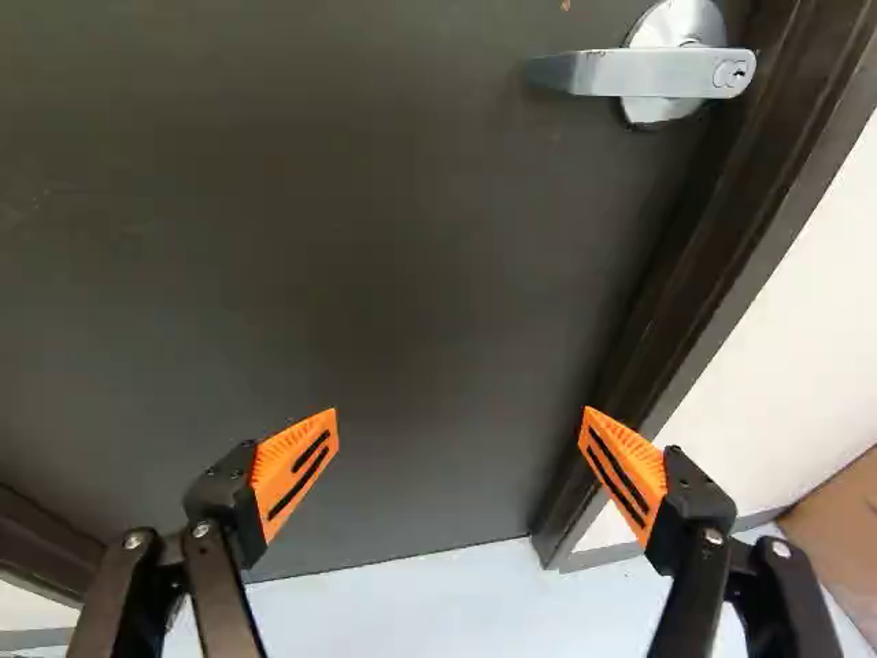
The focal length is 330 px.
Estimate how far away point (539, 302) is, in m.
0.377
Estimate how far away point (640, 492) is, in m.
0.126
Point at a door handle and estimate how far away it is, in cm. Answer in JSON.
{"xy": [674, 62], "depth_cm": 19.3}
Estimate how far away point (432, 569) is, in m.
0.812
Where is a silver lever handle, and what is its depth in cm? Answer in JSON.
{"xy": [620, 71], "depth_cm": 19.4}
